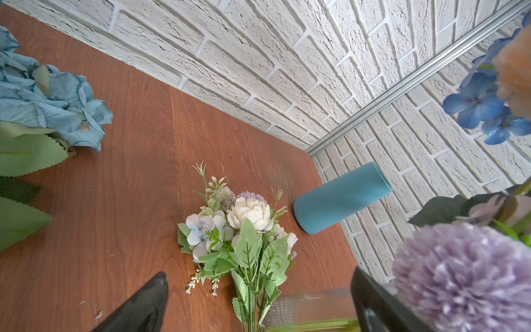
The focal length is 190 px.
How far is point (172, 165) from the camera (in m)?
0.31
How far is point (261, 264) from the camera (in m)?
0.26
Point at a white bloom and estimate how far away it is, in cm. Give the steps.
Location: (251, 209)
Opposite edges: (228, 212), (270, 215)
Apparent span = √((270 − 228)² + (215 − 212)²) = 42 px
Actual span ≈ 5.4 cm
Distance = focal length × actual span ÷ apparent span = 190 × 5.4 ÷ 42 = 24.4 cm
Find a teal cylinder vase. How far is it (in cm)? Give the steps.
Location: (321, 208)
Opposite edges: (296, 221), (383, 175)
Apparent span = √((383 − 296)² + (221 − 175)²) = 98 px
Actual span ≈ 21.5 cm
Distance = focal length × actual span ÷ apparent span = 190 × 21.5 ÷ 98 = 41.7 cm
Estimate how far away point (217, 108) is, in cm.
51.3
